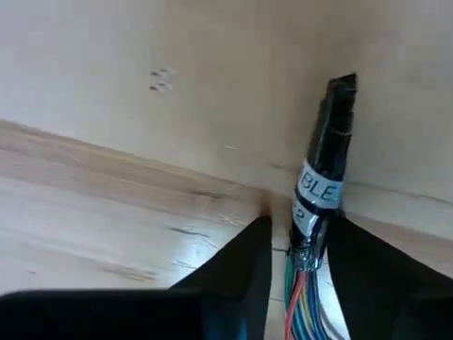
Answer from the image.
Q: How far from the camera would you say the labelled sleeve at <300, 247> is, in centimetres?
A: 10.0 centimetres
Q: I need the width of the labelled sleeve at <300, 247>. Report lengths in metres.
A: 0.012 metres
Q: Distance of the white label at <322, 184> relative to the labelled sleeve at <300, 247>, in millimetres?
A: 25 millimetres
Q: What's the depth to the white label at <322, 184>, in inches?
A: 3.4 inches
